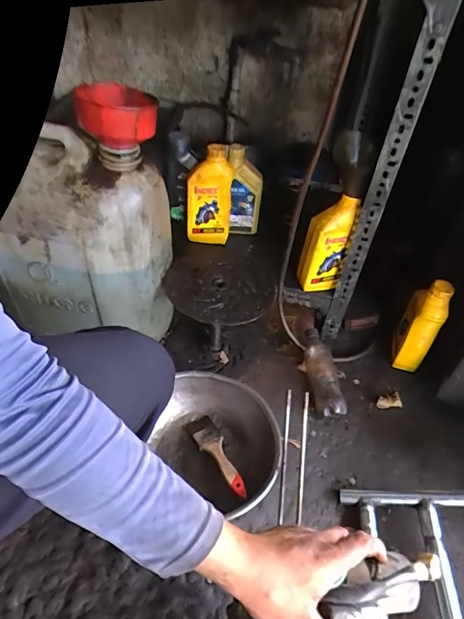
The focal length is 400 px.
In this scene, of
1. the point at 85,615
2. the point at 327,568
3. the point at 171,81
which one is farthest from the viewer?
the point at 171,81

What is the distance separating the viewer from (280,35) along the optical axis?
1088 millimetres

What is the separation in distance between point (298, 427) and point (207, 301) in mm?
311

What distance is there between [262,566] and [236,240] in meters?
0.81

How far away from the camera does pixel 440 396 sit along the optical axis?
2.741ft

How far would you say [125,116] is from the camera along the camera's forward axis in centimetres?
54.5

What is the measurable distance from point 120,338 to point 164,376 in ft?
0.27

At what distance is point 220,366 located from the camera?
89.7 centimetres

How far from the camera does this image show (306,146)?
1202 millimetres

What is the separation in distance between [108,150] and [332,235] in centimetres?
43.8

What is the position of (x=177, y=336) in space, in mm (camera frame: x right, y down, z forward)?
(-126, 63, 927)

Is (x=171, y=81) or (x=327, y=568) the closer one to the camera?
(x=327, y=568)

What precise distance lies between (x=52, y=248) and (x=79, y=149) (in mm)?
167

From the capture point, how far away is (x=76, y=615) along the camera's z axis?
560 mm

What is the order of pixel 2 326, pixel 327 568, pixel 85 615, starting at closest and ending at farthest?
pixel 2 326 → pixel 327 568 → pixel 85 615

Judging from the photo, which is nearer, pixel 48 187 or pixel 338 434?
pixel 48 187

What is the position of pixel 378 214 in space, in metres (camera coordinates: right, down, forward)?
(0.279, -0.179, 0.753)

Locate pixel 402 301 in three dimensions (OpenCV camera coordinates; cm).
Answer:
(59.2, -2.7, 137.5)

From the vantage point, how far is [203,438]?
0.75 metres

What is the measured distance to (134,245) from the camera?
26.00 inches

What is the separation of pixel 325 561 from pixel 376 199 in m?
0.59

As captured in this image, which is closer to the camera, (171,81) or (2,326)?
(2,326)

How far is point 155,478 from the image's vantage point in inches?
13.45
